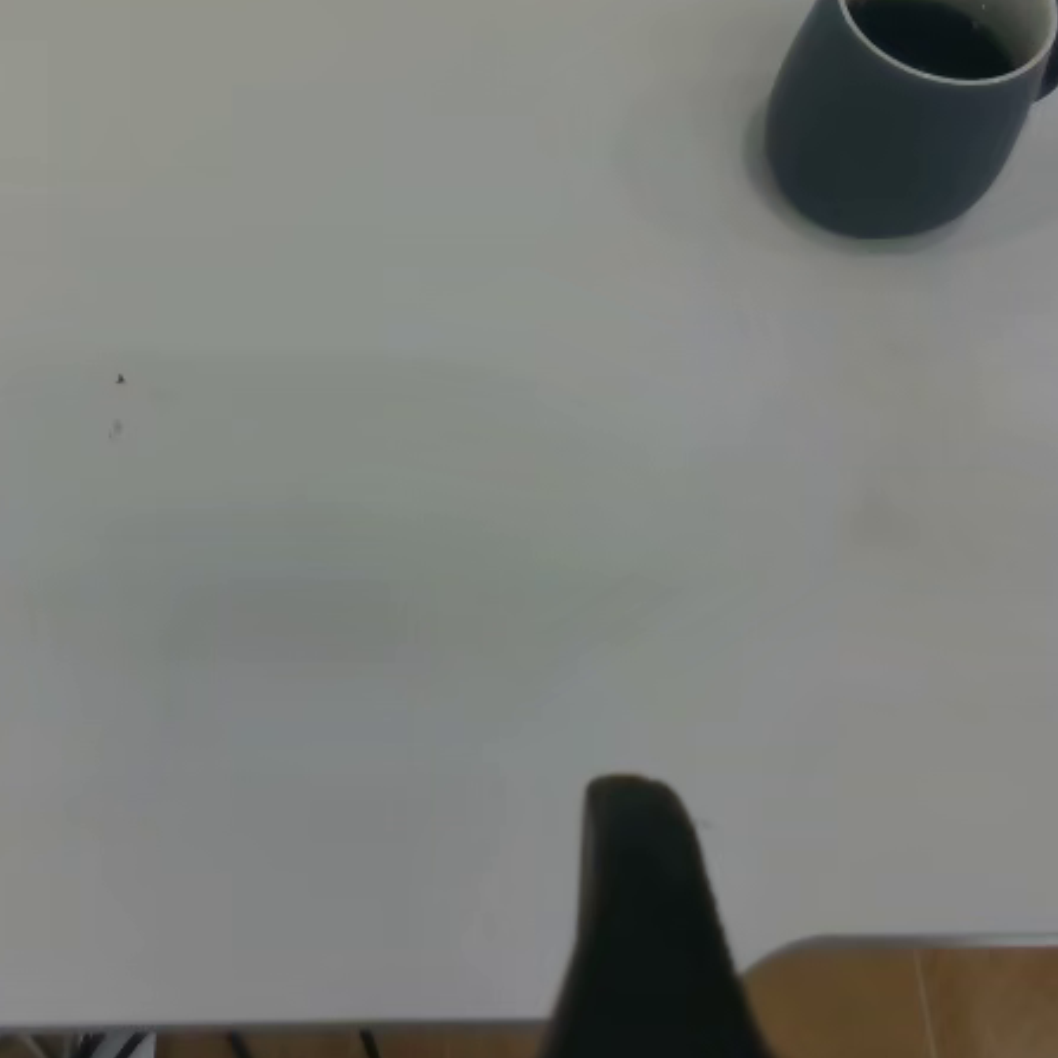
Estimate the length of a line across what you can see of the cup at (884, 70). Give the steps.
Real size ~ 9.0 cm
Edge pixels: (801, 26), (1016, 140)
Apparent size = sqrt((1016 - 801)**2 + (140 - 26)**2) = 243 px
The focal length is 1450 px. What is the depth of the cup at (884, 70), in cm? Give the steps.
Distance from the camera = focal length * real size / apparent size = 1450 * 9.0 / 243 = 53.7 cm
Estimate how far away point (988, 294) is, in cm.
58.6
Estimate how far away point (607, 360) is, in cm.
57.0
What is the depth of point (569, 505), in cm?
54.2
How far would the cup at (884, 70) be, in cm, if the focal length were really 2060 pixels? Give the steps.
Distance from the camera = focal length * real size / apparent size = 2060 * 9.0 / 243 = 76.3 cm
